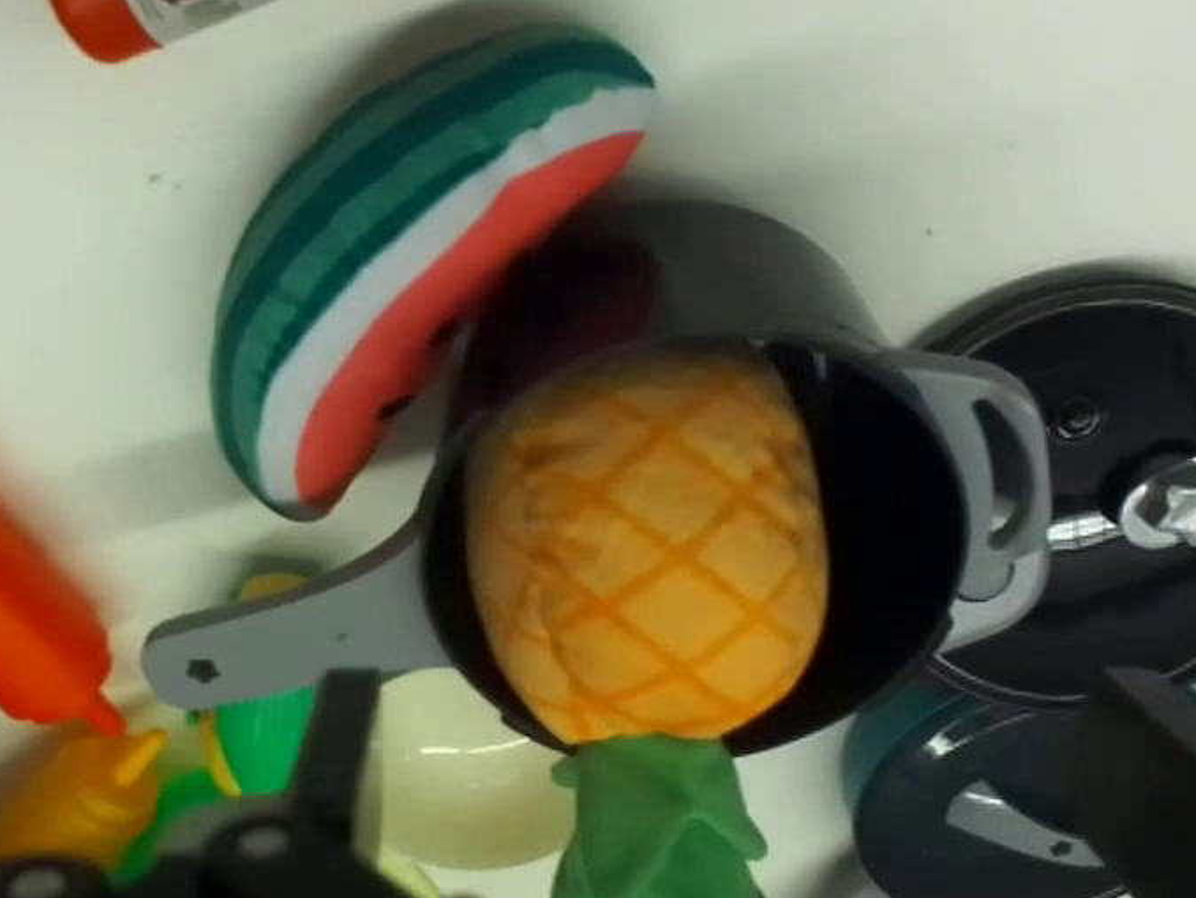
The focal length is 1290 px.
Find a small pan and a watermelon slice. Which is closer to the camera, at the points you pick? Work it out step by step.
Small pan: pixel (988, 831), depth: about 40.2 cm
Watermelon slice: pixel (413, 267), depth: about 26.7 cm
Depths: 26.7 < 40.2
Closer: watermelon slice
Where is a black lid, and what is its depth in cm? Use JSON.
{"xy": [1156, 478], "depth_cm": 32.1}
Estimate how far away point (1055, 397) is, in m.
0.33
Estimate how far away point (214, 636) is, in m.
0.30
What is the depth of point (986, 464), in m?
0.26
